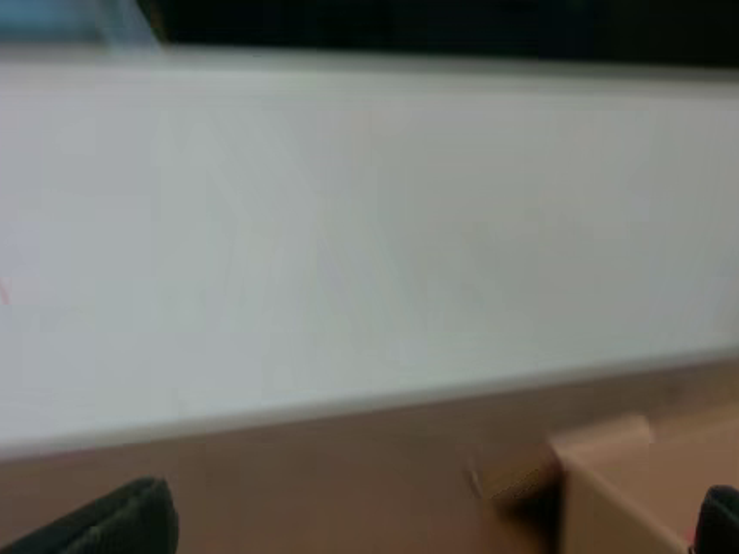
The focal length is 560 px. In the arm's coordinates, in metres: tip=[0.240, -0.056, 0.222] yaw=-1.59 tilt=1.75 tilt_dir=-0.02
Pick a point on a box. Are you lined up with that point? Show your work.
Box: pixel (637, 466)
Going straight down, the gripper lands: below the image
Offset right in the image ≈ 0.146 m
Offset up in the image ≈ 0.270 m
Image right, in the arm's axes = (cos(yaw), sin(yaw)) = (cos(-1.59), sin(-1.59)) = (-0.019, -1.000)
Image up, in the arm's axes = (-sin(yaw), cos(yaw)) = (1.000, -0.019)
Move = offset right × image right + offset up × image up = 0.146 × (-0.019, -1.000) + 0.270 × (1.000, -0.019) = (0.267, -0.151) m
Goal = tip + move = (0.240, -0.056) + (0.267, -0.151) = (0.507, -0.207) m
Length of the move = √(0.267² + (-0.151)²) = 0.307 m
Lined up (within 0.02 m)? 0.307 ≥ 0.02, so no
